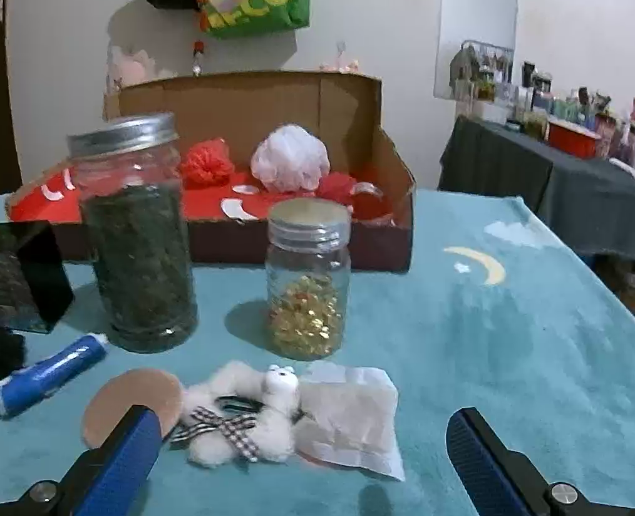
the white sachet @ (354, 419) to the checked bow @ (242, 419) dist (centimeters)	5
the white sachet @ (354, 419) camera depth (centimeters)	15
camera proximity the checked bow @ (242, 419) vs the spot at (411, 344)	checked bow @ (242, 419)
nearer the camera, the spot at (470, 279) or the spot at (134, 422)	spot at (134, 422)
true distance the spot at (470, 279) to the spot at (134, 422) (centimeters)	27
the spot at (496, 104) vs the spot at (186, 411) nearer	spot at (186, 411)
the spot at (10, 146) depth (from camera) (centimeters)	127
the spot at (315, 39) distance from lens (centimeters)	117
